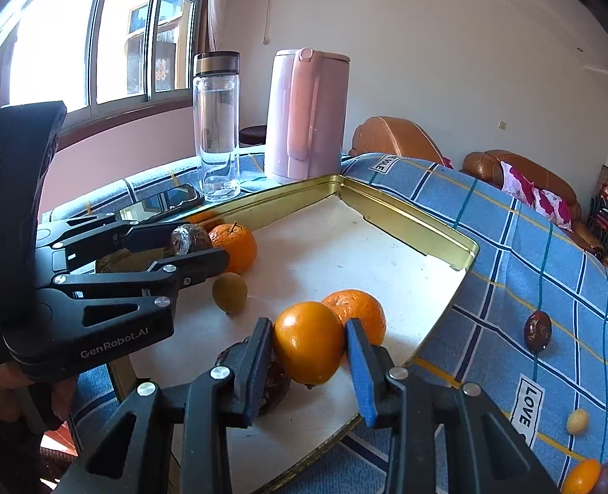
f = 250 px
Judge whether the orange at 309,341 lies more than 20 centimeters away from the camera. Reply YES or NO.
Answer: NO
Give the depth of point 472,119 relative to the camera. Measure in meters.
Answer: About 1.888 meters from the camera.
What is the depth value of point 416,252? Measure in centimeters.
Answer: Somewhere near 25.6 centimeters.
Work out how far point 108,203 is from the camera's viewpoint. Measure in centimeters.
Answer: 30.1 centimeters from the camera.
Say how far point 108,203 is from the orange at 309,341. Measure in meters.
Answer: It's about 0.383 meters.
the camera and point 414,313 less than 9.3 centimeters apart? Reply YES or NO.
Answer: NO
